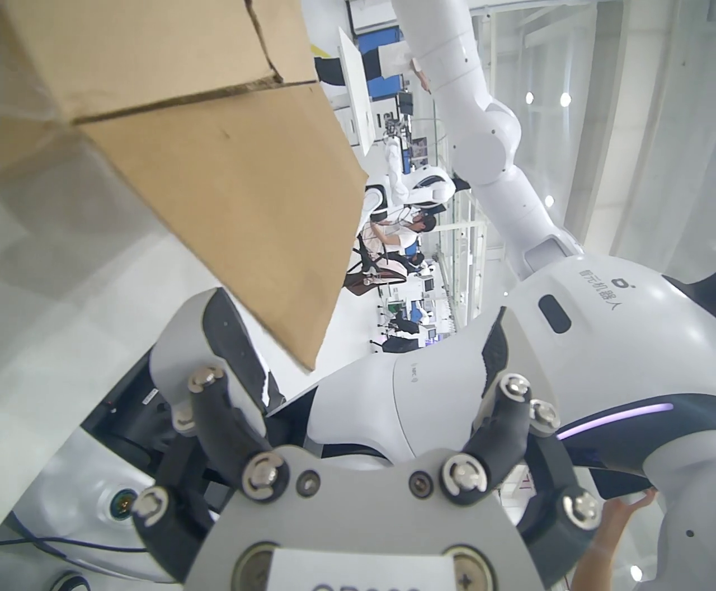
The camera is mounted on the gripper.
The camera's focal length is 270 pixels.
Check: the spot at pixel (641, 431) nearer than 0.2 m to camera? (Y/N)
N.
Tell me the distance from the camera to the spot at pixel (504, 81). Use meters. Round it.
I'd estimate 6.7 m.
Tell me the distance from the viewpoint to the spot at pixel (450, 238). Use meters. Round it.
7.3 m, roughly.
